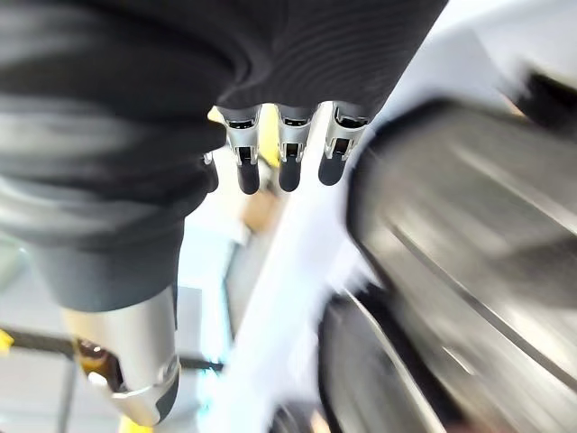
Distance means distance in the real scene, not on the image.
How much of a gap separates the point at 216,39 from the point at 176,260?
0.152ft

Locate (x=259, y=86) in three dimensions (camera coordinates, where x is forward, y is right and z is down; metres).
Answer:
(0.075, -0.004, -0.038)

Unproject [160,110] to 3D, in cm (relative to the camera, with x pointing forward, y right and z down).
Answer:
(5.0, -2.0, -2.1)

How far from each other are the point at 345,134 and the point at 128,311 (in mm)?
111

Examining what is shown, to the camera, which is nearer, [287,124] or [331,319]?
[287,124]

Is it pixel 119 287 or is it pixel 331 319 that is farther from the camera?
pixel 331 319

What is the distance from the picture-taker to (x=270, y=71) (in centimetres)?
6.9

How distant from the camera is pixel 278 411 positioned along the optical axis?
37.1 cm

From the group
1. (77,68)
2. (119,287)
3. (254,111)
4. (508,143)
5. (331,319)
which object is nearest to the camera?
(77,68)

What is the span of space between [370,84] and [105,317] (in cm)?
9.1

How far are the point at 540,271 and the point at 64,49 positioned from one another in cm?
20.4

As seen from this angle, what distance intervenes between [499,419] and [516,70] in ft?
0.667

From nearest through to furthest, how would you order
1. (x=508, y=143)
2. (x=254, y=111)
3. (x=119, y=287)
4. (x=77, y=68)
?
1. (x=77, y=68)
2. (x=119, y=287)
3. (x=254, y=111)
4. (x=508, y=143)

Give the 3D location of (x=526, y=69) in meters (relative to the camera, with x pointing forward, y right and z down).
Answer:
(0.169, 0.152, -0.098)

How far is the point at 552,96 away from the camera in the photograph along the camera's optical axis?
156 mm

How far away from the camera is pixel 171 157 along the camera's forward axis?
5.4 cm

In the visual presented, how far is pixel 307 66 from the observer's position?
0.231ft

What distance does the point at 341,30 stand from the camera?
0.061 meters

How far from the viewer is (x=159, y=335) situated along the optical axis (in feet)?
0.238

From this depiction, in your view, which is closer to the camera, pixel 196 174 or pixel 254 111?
pixel 196 174

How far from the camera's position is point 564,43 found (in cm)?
15.7

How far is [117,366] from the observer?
72mm
